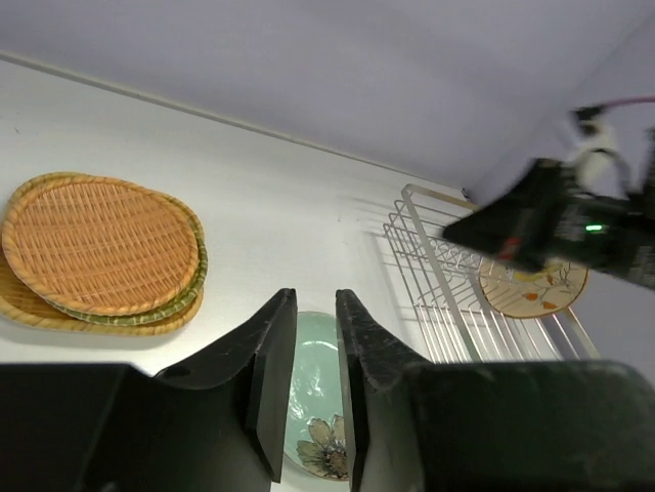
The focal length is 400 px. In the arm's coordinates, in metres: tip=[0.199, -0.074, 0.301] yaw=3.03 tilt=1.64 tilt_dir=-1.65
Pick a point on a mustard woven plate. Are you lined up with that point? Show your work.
Mustard woven plate: pixel (98, 245)
Where the gripper would land if lowered straight down: (156, 479)
Gap right in the image: about -0.119 m
Gap up in the image: about 0.202 m
Image right, in the arm's axes = (cos(yaw), sin(yaw)) = (cos(3.03), sin(3.03)) = (-0.994, 0.111)
Image up, in the arm's axes = (-sin(yaw), cos(yaw)) = (-0.111, -0.994)
Move = gap right * image right + gap up * image up = -0.119 * (-0.994, 0.111) + 0.202 * (-0.111, -0.994) = (0.096, -0.214) m
Target = tip + move = (0.199, -0.074) + (0.096, -0.214) = (0.295, -0.288) m
Distance to move = sqrt(0.096^2 + (-0.214)^2) = 0.235 m
Lined up (within 0.02 m)? 0.235 >= 0.02, so no
